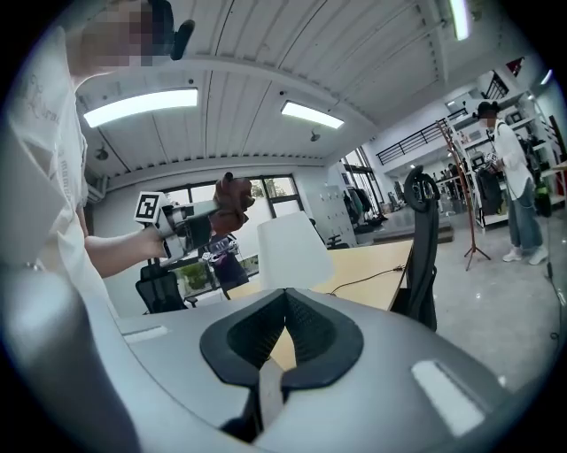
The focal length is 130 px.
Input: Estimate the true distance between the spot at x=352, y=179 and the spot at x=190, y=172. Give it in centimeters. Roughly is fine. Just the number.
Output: 486
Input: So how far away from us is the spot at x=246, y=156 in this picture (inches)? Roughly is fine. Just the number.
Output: 105
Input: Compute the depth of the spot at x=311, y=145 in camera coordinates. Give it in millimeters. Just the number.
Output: 3006
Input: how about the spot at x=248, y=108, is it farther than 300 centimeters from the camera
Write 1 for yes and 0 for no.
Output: 0
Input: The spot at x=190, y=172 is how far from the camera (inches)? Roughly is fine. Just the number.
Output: 85
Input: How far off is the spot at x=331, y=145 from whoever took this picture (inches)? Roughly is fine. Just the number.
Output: 126
